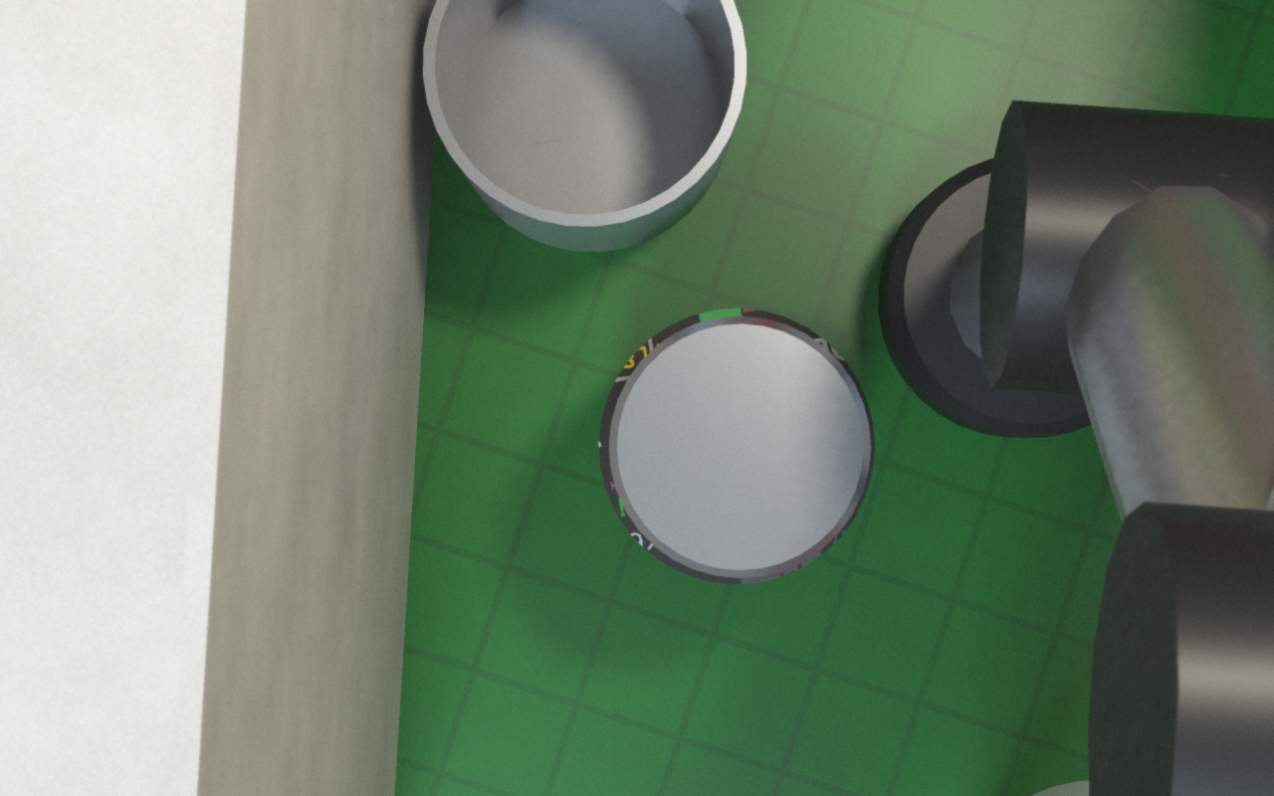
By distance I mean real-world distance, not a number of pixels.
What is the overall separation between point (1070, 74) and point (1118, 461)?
30.3 centimetres

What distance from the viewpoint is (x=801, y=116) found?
27.32 inches

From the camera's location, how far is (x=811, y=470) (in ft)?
1.927

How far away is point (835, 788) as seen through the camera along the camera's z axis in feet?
2.271

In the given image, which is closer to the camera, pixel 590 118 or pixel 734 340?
pixel 734 340

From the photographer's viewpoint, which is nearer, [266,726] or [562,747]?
[266,726]

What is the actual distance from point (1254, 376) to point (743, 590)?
31.1 cm

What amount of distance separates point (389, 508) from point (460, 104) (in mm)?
128

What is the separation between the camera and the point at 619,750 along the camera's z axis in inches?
27.25

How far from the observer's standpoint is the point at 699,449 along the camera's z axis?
58.7 cm

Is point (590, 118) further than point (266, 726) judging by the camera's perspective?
Yes

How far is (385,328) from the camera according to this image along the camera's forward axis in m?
0.593

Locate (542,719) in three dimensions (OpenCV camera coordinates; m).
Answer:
(-0.027, 0.093, 0.692)

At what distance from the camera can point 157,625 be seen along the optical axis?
0.365 metres

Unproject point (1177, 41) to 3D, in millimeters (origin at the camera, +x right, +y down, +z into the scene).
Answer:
(157, -103, 694)

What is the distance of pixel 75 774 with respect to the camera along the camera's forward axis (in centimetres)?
36.5

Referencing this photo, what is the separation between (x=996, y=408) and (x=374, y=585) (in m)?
0.179

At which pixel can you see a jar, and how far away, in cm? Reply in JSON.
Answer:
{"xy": [737, 446], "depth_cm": 58.7}
